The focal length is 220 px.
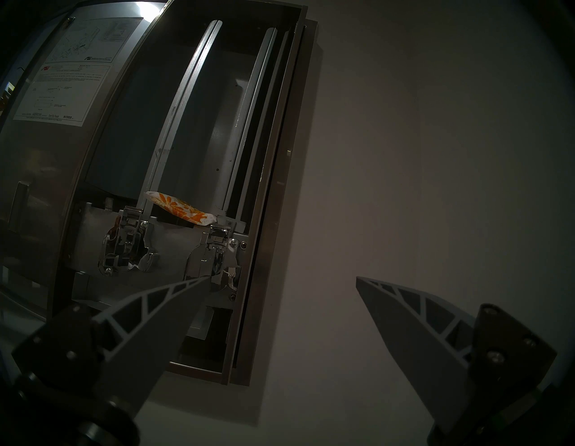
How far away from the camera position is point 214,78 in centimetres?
41.3

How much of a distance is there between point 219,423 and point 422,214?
0.494 meters

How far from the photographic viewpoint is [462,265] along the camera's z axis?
319mm

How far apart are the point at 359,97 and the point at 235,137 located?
0.851 feet

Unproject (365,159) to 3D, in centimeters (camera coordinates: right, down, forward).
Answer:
(14.7, -11.1, 38.3)

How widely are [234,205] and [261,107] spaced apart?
17.1cm

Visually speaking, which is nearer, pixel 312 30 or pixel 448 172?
pixel 448 172

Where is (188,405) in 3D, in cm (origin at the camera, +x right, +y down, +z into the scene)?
(-14.6, 28.5, 28.7)

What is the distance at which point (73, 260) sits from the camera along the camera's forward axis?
270 millimetres

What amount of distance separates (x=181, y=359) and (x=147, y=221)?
0.187 meters

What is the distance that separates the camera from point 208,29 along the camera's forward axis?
0.366 metres

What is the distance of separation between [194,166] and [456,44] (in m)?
0.578

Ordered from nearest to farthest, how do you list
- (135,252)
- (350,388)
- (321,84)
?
(135,252), (350,388), (321,84)

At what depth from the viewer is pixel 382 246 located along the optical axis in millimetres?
358

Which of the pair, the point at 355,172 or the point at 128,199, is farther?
the point at 355,172

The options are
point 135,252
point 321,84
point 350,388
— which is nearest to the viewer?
point 135,252

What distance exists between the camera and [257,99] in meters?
0.349

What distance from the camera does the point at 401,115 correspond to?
0.408 meters

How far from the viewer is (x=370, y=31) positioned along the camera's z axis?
1.474 ft

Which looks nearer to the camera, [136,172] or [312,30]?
[136,172]

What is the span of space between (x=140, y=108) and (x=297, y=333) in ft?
1.513

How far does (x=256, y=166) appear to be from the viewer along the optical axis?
0.330 metres

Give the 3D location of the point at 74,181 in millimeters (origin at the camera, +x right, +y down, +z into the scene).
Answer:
(-311, -59, 273)
